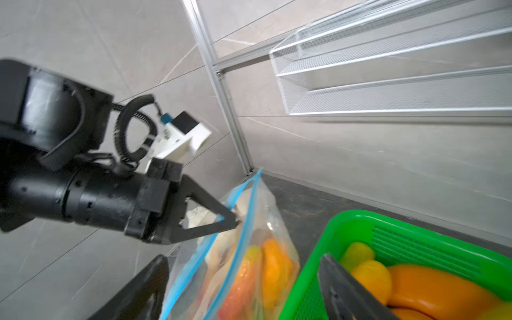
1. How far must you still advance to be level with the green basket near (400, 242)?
The green basket near (400, 242) lies ahead of the gripper tips, along the gripper axis, by 16.8cm.
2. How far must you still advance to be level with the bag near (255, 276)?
The bag near (255, 276) lies ahead of the gripper tips, along the gripper axis, by 12.2cm.
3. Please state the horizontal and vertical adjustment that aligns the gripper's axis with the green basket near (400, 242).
Aligning the claw with the green basket near (400, 242) in gripper coordinates takes 27.8cm to the right and 18.2cm down.
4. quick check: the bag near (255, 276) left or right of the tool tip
With the gripper as reference, the bag near (255, 276) sits to the right.
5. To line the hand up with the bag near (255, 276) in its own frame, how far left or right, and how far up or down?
In the gripper's frame, pointing the fingers straight at the bag near (255, 276) calls for a shift of 1.2cm to the right and 20.2cm down.
